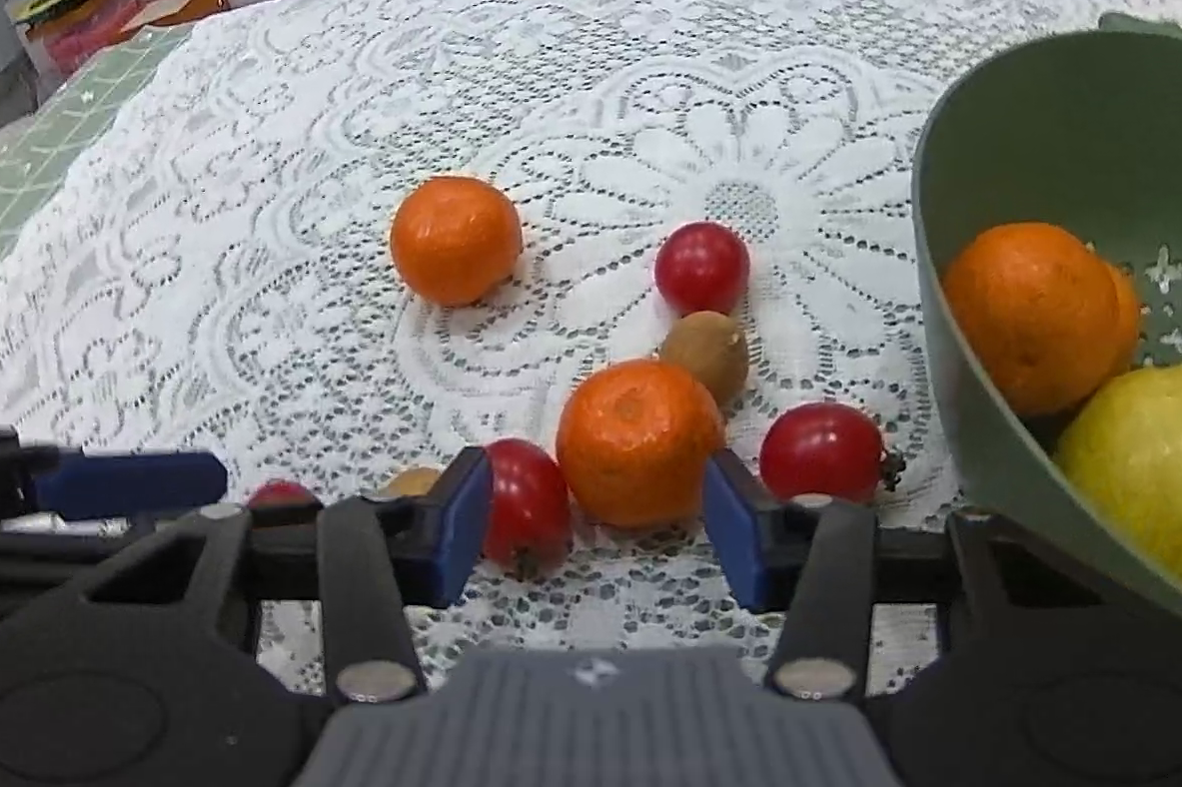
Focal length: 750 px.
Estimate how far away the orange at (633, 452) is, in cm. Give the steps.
True size ≈ 4.4 cm
Opposite edges: (607, 524), (667, 362)
Size in the image = √((667 − 607)² + (524 − 362)²) = 173 px
Distance = focal length × true size ÷ size in the image = 750 × 4.4 ÷ 173 = 19.1 cm
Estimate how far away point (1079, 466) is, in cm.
13.9
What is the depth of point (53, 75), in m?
1.852
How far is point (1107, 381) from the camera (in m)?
0.147
